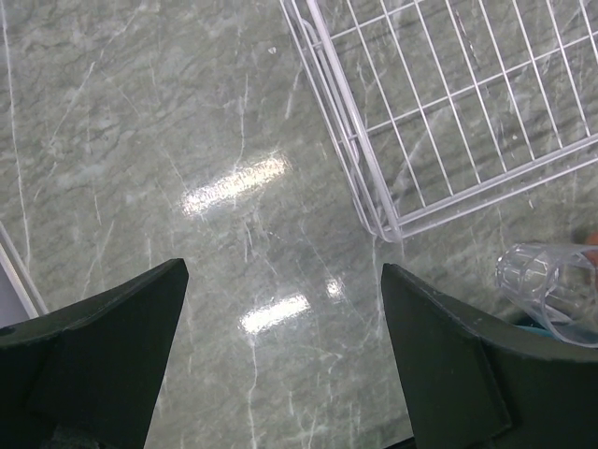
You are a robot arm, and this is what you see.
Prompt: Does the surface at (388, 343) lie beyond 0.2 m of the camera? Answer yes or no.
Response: Yes.

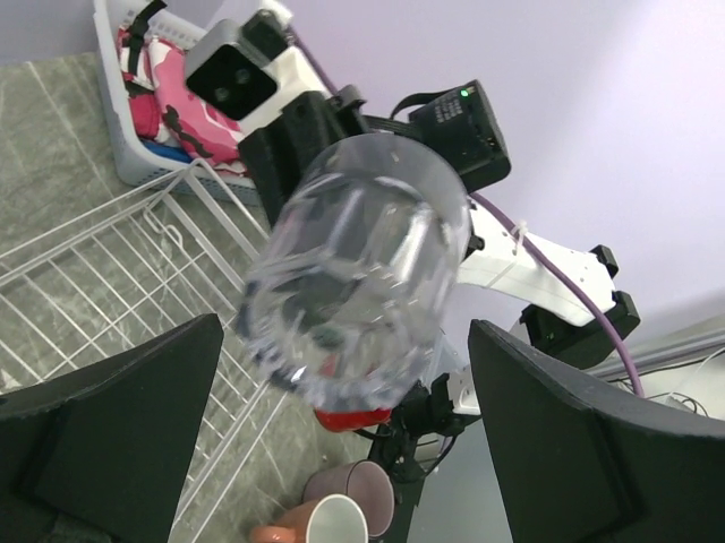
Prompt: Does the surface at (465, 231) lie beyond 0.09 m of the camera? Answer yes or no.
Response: Yes.

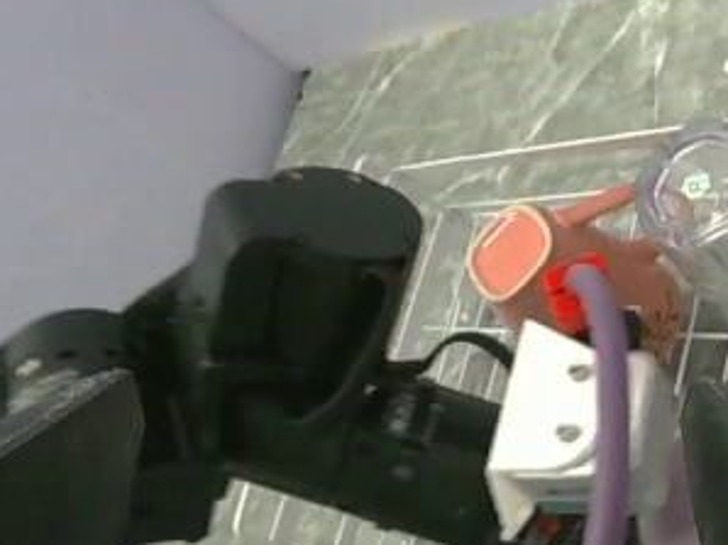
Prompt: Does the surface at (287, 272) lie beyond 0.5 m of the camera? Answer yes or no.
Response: No.

